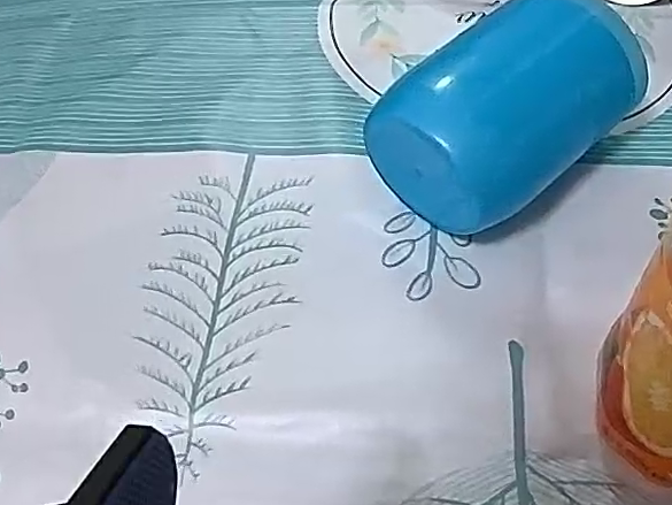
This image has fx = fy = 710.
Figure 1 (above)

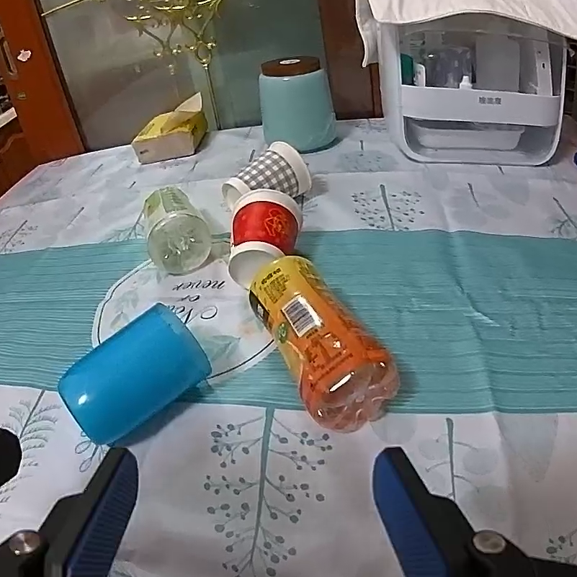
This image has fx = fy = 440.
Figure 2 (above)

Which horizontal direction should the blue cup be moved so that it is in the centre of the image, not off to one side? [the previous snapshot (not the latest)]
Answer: left
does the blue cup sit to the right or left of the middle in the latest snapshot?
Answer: left
